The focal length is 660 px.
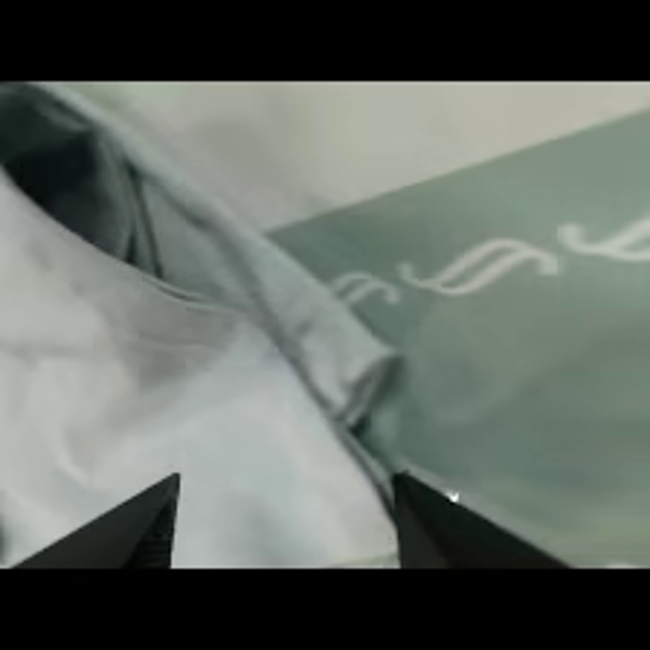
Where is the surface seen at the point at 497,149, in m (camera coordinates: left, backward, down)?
(-0.040, -0.125, -0.040)

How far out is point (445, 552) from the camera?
0.504 feet

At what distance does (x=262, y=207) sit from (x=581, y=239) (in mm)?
73

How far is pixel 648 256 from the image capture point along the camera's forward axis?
0.394ft

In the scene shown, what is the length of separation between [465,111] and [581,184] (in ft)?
0.082

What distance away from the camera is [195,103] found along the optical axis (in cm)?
15.7

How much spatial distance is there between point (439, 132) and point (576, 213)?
3.0cm

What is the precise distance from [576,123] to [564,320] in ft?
0.126

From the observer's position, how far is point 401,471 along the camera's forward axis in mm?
181

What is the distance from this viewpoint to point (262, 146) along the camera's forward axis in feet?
0.500

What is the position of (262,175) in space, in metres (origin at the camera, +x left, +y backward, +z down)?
(0.005, -0.156, -0.044)

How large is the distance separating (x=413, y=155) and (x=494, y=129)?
17 millimetres

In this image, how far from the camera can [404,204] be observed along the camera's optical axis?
0.142 meters

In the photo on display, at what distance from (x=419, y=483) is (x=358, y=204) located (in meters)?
0.078

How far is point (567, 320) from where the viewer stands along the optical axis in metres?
0.134

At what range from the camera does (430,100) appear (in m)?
0.127

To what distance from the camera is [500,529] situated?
15.2 centimetres

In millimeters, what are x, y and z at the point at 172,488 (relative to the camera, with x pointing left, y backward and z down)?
(30, -183, 35)
